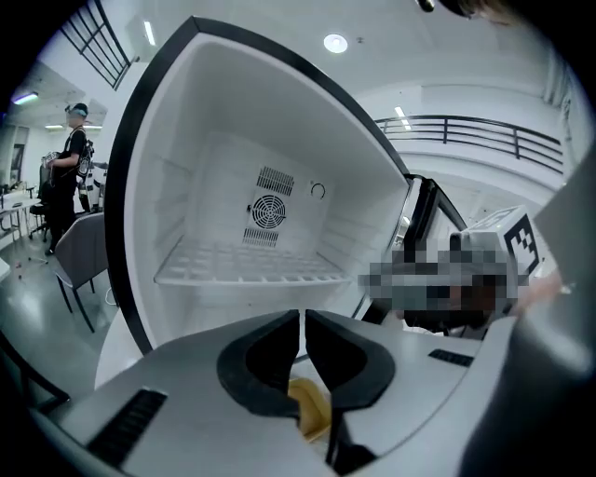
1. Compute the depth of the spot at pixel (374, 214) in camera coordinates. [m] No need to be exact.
approx. 0.28 metres
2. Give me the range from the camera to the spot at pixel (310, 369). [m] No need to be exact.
approx. 0.27 metres
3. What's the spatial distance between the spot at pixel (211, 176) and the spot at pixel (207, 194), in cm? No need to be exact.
approx. 4 centimetres
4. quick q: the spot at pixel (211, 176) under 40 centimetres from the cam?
yep
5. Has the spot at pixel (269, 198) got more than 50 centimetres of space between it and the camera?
nope
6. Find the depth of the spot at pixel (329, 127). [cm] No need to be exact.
approx. 15 centimetres
